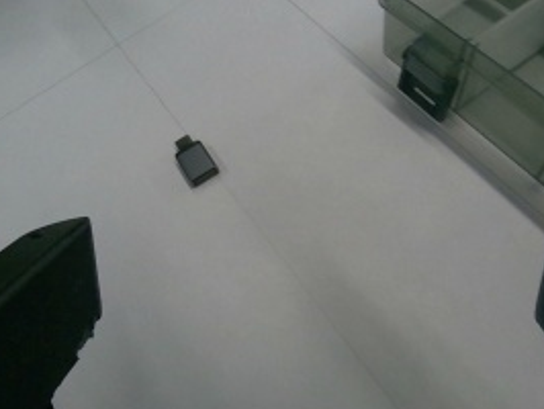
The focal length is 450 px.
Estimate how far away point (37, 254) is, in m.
0.074
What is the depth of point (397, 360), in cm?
16.2
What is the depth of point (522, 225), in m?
0.174
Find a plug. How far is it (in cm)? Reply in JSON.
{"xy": [195, 160], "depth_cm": 20.6}
